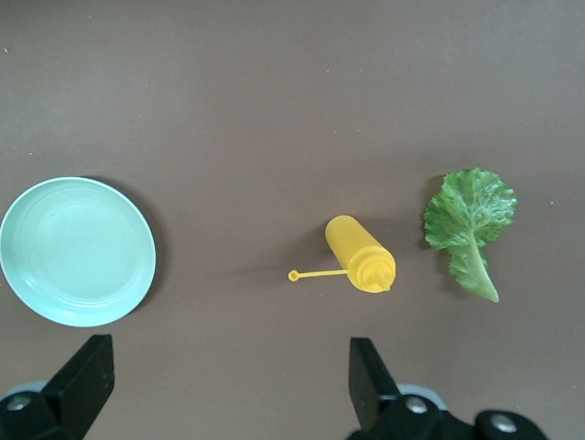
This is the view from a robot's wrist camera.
### Would shifting the gripper slightly rightward, as seen by the camera, bring it nearer to the lettuce leaf?
yes

### Sweeping the lettuce leaf farther from the yellow squeeze bottle @ column 369, row 265: fingers go on which side of the lettuce leaf, left or right, in the camera view?
left

### Which image half, left or right, should the arm drop a lid in so it shares a side with the mint-green plate @ column 75, row 242?
left

